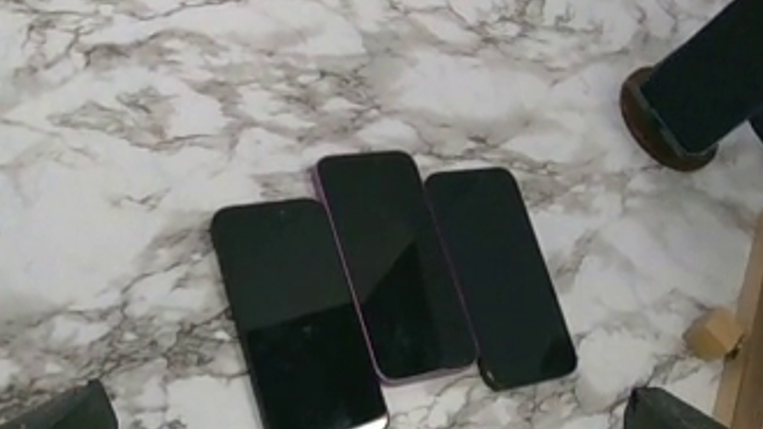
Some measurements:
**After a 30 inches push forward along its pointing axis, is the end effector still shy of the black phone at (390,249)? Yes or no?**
No

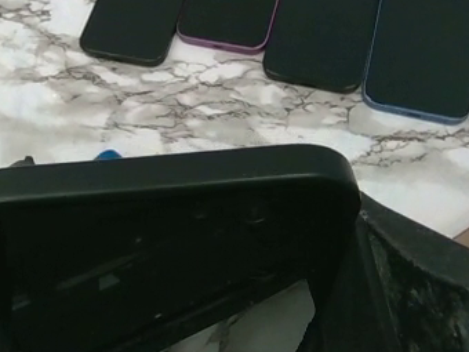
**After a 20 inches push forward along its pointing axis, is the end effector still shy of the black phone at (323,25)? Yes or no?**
No

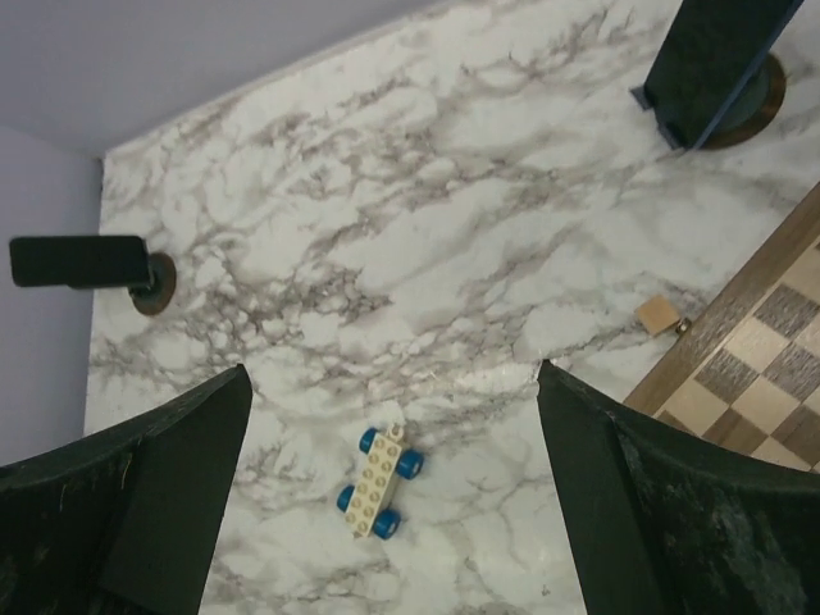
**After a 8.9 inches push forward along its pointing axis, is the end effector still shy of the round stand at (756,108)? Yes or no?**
Yes

